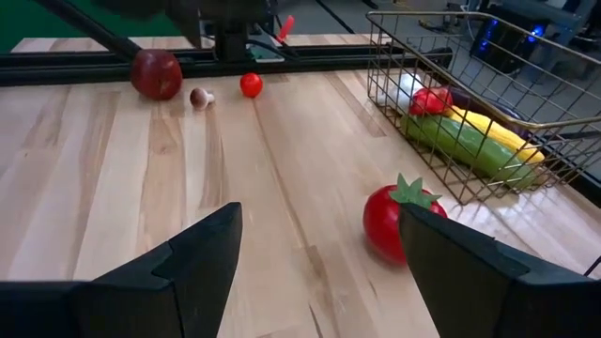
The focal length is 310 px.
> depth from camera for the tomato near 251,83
approximately 44.7 cm
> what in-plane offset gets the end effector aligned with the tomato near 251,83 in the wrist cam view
left: 8.0 cm, up: 1.3 cm
